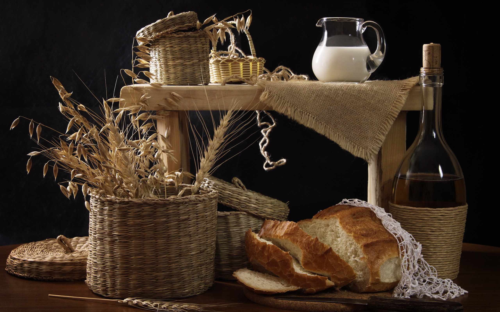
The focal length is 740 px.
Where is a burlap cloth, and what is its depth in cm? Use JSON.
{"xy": [342, 110], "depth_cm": 109.6}
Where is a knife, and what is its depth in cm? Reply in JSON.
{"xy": [390, 303], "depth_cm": 93.1}
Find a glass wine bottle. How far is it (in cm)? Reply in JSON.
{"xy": [430, 150], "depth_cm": 106.1}
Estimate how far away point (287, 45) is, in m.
1.360
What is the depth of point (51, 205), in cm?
141.1
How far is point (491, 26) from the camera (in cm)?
130.9
